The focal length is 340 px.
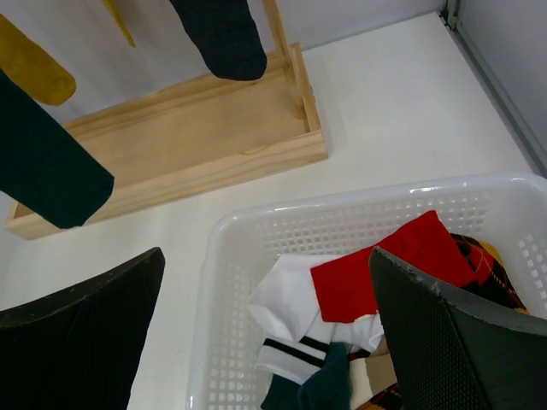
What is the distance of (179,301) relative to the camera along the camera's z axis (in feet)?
1.524

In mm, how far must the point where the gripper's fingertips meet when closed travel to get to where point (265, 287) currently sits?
269

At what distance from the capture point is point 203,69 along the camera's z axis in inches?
28.40

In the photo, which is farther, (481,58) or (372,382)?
(481,58)

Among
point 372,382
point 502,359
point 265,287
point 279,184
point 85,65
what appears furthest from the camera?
point 85,65

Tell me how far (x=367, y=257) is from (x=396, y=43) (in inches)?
16.93

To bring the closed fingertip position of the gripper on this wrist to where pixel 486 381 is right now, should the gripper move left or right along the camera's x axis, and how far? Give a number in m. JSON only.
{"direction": "right", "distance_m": 0.048}

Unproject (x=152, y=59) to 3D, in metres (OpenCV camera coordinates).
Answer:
(-0.252, -0.309, 0.692)

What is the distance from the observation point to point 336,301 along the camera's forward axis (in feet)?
1.210

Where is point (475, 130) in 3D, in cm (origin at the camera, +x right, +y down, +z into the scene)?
(28.5, -10.9, 46.8)

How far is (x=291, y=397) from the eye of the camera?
0.338 metres

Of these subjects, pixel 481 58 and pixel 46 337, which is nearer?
pixel 46 337

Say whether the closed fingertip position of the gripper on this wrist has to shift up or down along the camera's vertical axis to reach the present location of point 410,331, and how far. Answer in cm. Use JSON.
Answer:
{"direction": "down", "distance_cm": 2.0}

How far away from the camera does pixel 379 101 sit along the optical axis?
0.544 meters

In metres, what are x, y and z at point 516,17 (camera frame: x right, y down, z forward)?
(0.341, -0.267, 0.466)

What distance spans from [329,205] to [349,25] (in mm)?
479

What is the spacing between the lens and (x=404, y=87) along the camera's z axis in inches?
21.39

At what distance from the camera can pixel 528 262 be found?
0.323 metres

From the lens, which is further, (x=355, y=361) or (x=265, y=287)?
(x=265, y=287)

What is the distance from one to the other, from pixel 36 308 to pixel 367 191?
0.314 metres

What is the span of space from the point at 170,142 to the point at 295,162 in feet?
0.861

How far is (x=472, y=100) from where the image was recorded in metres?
0.495

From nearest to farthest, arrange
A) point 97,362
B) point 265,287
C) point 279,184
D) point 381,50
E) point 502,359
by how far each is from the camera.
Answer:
1. point 502,359
2. point 97,362
3. point 265,287
4. point 279,184
5. point 381,50

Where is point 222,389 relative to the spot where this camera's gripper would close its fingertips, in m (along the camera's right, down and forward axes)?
(-0.045, 0.155, 0.170)

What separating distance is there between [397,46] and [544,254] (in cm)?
44.3

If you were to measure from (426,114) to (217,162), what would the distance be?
0.325 meters

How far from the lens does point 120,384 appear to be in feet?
0.349
